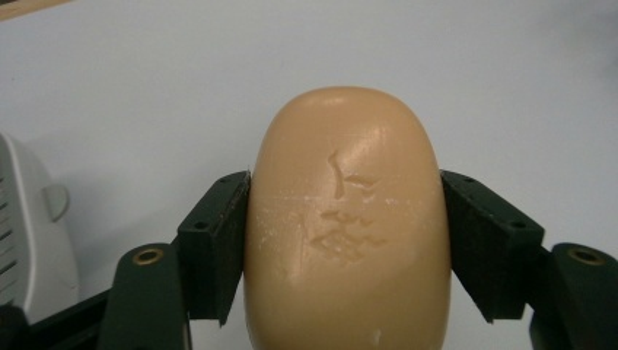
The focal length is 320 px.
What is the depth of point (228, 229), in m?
0.074
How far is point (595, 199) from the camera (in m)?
0.199
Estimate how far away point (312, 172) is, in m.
0.083
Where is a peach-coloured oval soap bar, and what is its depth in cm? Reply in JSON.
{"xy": [349, 263], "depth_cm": 7.4}
